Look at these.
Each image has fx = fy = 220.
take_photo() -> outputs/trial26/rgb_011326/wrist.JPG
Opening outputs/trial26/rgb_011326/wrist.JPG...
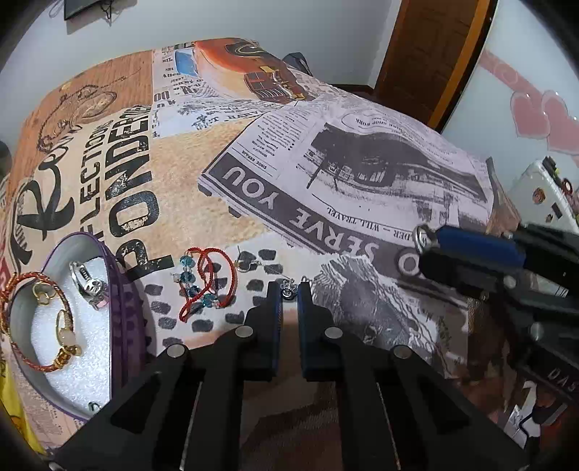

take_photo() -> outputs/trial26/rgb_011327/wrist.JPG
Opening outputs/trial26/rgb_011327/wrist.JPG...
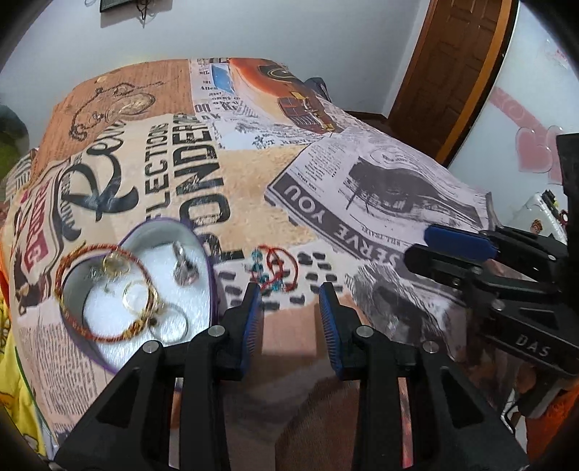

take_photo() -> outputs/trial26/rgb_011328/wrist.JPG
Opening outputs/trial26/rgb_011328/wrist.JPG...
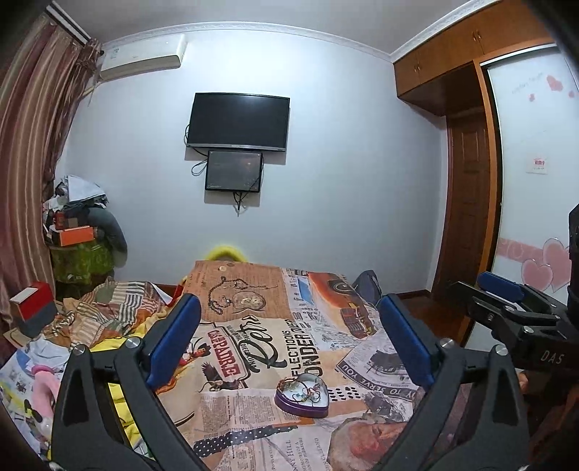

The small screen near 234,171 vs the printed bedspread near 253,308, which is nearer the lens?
printed bedspread

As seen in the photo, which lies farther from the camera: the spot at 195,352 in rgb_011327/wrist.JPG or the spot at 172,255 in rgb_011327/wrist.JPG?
spot at 172,255 in rgb_011327/wrist.JPG

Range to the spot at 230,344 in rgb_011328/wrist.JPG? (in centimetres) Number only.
48

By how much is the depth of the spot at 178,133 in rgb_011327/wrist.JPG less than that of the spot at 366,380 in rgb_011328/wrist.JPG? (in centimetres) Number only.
21

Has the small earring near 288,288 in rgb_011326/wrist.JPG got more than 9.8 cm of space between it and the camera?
Yes

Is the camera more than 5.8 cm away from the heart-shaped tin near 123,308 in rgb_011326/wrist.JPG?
Yes

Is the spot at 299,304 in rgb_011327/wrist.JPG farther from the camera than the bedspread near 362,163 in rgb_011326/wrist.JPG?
No

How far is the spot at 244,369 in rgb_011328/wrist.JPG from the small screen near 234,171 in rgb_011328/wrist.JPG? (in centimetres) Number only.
133

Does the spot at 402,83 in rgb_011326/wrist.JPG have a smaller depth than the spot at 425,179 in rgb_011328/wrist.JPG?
Yes

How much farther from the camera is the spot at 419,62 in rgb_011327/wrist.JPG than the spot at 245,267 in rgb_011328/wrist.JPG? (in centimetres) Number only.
22

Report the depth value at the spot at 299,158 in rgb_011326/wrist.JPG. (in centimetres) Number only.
18

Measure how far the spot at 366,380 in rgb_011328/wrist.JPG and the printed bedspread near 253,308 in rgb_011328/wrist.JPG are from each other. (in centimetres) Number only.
47

